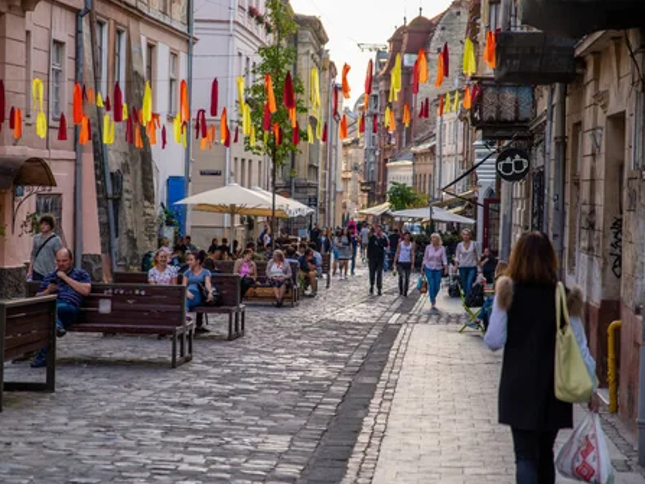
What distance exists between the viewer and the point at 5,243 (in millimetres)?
29091

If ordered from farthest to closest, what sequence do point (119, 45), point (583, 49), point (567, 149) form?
point (119, 45) → point (567, 149) → point (583, 49)

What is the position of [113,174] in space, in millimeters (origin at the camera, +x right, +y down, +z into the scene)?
(-5356, -1737, 37454)

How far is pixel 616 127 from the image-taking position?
49.9 ft

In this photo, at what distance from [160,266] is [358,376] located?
517cm

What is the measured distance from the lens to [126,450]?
10.8 metres

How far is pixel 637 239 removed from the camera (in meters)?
12.8

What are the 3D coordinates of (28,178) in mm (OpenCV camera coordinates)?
(-5714, -1233, 28362)

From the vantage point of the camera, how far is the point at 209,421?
12.5 m

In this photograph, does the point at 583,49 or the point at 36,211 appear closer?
the point at 583,49

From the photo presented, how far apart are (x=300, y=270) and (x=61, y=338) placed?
1646 cm

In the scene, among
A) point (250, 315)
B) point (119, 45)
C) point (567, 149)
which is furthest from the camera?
point (119, 45)

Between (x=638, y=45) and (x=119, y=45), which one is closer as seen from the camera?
(x=638, y=45)

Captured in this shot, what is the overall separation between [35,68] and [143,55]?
9.12 meters

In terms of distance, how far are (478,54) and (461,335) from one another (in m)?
28.1

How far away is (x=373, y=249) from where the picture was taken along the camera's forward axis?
37917 millimetres

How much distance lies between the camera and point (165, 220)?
43.0 metres

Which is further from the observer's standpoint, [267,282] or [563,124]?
[267,282]

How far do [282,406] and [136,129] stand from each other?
80.6ft

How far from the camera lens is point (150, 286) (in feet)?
56.5

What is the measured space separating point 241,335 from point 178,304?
5.03 m

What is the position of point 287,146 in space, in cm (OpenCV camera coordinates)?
(-104, -287, 4422)

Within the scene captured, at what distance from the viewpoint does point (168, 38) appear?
43311 mm
